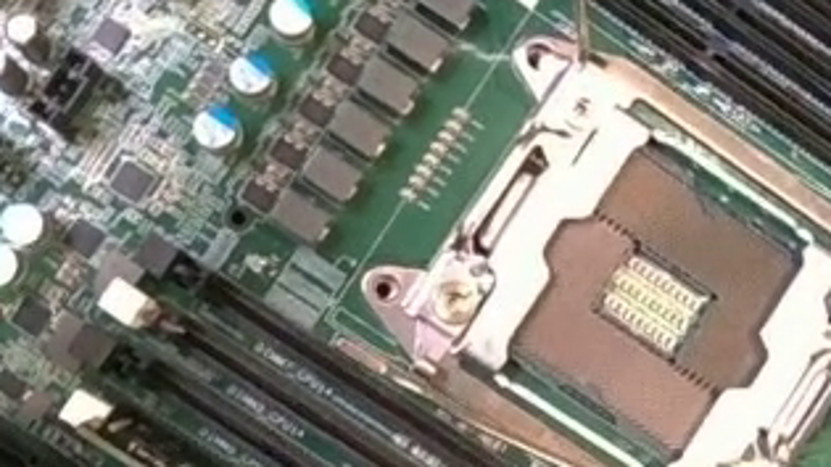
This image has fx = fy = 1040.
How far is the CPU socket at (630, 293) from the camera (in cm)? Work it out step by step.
Real size ≈ 8.4 cm
Edge pixels: (481, 195), (820, 419)
Apparent size = sqrt((820 - 481)^2 + (419 - 195)^2) = 406 px
Distance from the camera = focal length * real size / apparent size = 1040 * 8.4 / 406 = 21.5 cm
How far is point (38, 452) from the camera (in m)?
0.201
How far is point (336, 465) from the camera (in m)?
0.212
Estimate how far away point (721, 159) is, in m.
0.214
